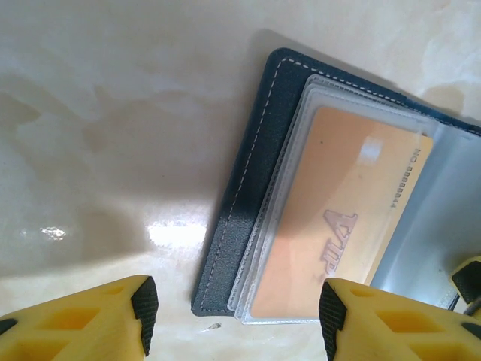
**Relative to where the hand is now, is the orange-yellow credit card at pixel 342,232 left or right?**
Right, that's it.

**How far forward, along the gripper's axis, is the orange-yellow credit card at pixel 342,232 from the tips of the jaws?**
That'd be 1.0 in.

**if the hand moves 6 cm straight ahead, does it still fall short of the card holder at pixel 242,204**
No.

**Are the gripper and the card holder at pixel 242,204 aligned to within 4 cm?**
Yes.

